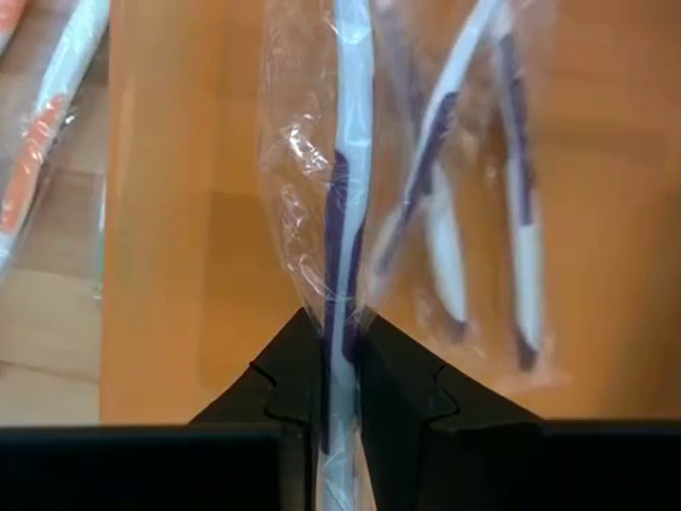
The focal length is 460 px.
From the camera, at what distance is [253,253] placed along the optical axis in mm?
171

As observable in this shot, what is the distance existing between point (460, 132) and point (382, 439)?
10.5 centimetres

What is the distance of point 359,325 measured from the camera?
0.307 feet

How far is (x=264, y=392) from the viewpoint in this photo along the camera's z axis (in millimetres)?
65

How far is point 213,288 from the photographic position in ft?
0.58

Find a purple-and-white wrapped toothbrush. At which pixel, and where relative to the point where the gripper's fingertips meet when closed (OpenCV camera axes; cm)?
(342, 256), offset (-0.1, -1.8, -1.9)

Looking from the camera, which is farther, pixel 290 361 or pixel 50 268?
pixel 50 268

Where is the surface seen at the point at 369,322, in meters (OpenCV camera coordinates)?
(0.006, 0.014, 0.096)

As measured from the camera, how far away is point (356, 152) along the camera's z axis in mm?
90

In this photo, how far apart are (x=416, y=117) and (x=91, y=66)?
112 mm

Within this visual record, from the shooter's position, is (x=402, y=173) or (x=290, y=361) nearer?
(x=290, y=361)

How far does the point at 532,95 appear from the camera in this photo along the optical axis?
0.15m

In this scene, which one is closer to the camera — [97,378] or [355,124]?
[355,124]

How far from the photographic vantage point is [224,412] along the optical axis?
0.06 meters

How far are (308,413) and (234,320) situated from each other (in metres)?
0.12

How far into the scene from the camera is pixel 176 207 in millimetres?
165

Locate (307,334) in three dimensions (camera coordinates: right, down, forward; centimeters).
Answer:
(-0.7, 1.5, 8.9)
